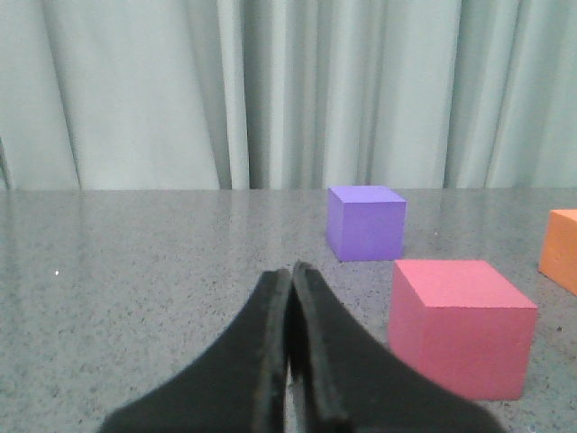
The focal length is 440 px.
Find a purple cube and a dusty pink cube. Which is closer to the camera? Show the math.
Purple cube: pixel (365, 220), depth ≈ 41.0 cm
Dusty pink cube: pixel (462, 324), depth ≈ 23.1 cm
Depths: 23.1 < 41.0
Closer: dusty pink cube
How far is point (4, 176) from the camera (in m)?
0.629
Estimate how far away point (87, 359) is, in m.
0.272
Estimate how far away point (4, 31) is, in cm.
56.6
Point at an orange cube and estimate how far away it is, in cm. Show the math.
Position in the image: (557, 263)
Opposite edges: (558, 210), (558, 282)
Apparent size = 282 - 210 = 72 px
Actual size ≈ 6.3 cm
Depth = focal length × actual size / apparent size = 440 × 6.3 / 72 = 38.5 cm
